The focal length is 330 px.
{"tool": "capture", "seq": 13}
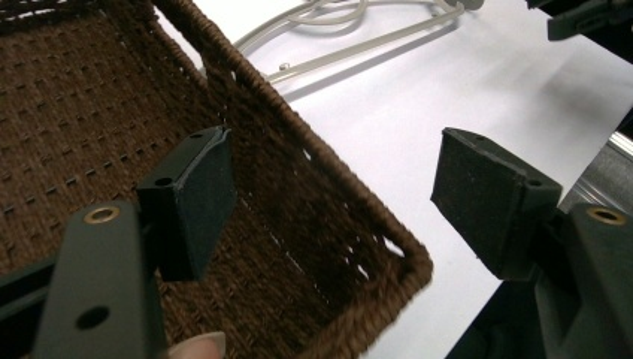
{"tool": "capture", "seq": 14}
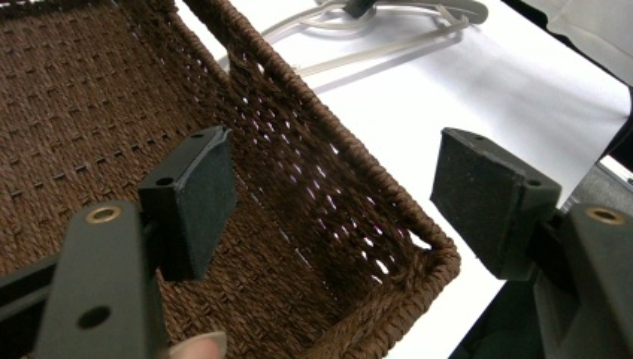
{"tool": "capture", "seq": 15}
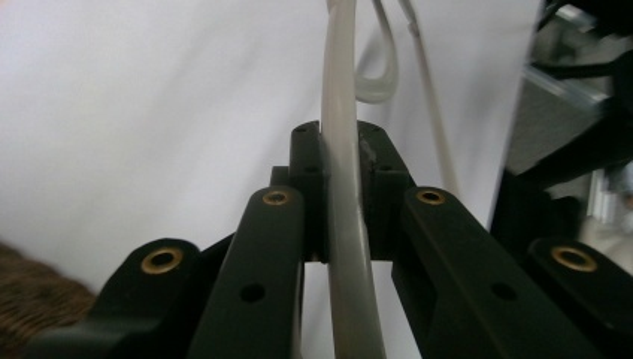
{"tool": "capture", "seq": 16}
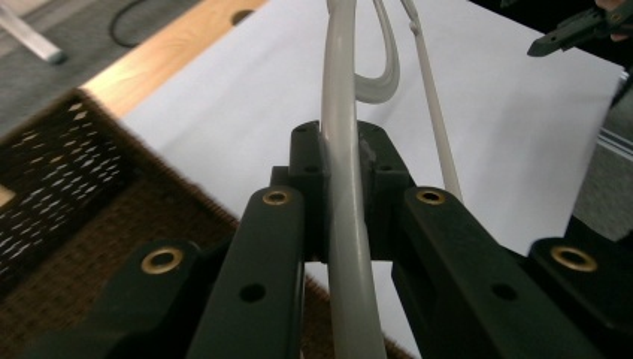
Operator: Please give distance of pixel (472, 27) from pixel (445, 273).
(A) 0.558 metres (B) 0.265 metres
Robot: (A) 0.558 metres
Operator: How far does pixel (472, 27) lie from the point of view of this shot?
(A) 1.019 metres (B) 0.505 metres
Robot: (B) 0.505 metres
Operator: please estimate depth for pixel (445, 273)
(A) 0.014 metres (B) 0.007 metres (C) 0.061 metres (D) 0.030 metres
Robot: (C) 0.061 metres
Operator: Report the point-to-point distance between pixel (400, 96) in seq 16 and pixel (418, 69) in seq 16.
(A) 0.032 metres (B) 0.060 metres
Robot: (B) 0.060 metres
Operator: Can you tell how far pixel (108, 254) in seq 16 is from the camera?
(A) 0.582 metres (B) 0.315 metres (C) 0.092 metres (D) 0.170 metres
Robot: (B) 0.315 metres
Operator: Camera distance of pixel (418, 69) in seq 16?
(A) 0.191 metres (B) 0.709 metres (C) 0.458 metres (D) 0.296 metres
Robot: (C) 0.458 metres
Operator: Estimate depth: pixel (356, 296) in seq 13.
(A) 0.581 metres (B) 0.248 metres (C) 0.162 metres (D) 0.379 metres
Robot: (C) 0.162 metres
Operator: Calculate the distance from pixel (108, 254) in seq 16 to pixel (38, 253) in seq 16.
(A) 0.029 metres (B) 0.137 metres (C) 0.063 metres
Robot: (C) 0.063 metres
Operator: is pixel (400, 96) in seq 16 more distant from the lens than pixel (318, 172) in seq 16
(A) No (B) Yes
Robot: (B) Yes
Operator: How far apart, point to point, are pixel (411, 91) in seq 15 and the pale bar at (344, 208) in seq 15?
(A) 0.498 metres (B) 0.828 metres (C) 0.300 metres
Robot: (C) 0.300 metres
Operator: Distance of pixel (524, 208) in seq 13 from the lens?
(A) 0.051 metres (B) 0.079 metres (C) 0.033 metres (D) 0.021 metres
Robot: (B) 0.079 metres
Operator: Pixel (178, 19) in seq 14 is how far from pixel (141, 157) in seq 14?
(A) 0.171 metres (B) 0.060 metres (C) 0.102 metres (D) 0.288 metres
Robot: (C) 0.102 metres
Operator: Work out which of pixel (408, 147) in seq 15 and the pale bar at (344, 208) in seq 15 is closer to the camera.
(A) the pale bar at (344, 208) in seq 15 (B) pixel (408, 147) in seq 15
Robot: (A) the pale bar at (344, 208) in seq 15
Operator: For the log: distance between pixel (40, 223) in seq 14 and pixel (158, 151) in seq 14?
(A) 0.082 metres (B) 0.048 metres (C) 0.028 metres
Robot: (A) 0.082 metres
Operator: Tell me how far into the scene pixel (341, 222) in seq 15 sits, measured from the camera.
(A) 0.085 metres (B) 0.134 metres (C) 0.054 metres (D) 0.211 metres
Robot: (A) 0.085 metres
